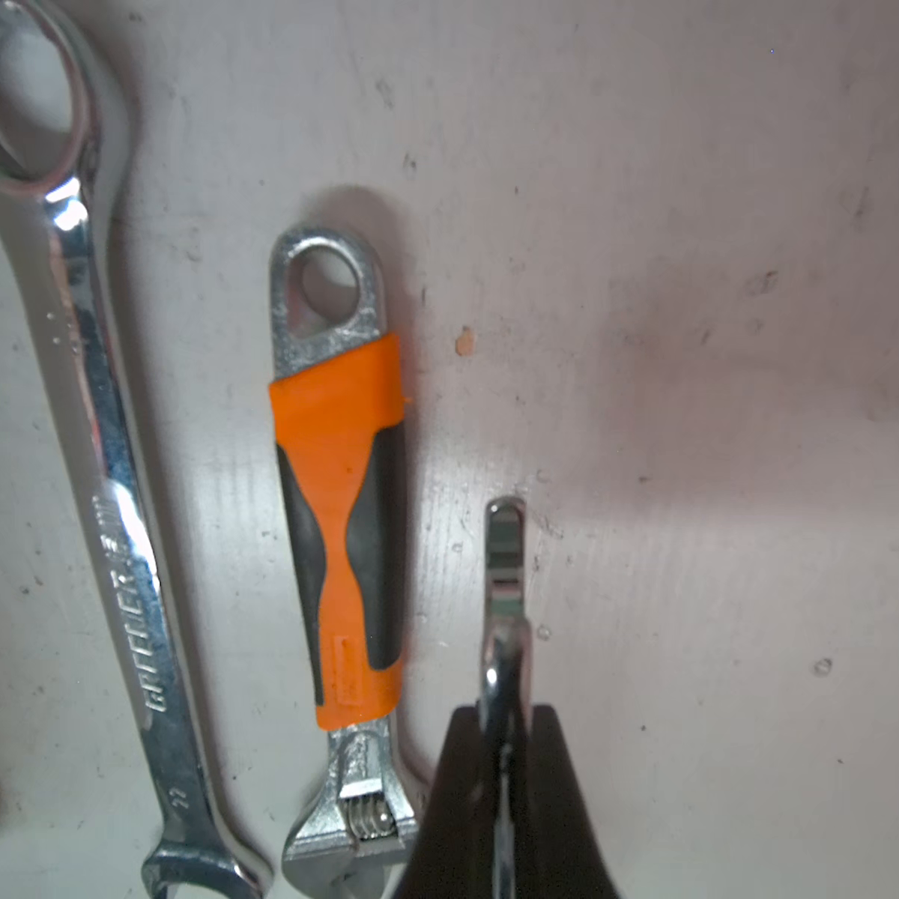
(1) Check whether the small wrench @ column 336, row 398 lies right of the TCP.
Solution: no
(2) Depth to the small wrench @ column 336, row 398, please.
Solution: The picture puts the small wrench @ column 336, row 398 at a depth of 0.105 m.
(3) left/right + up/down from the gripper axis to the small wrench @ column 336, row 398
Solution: In the tool frame, pointing the fingers straight at the small wrench @ column 336, row 398 calls for a shift of 0.039 m to the left and 0.050 m up.
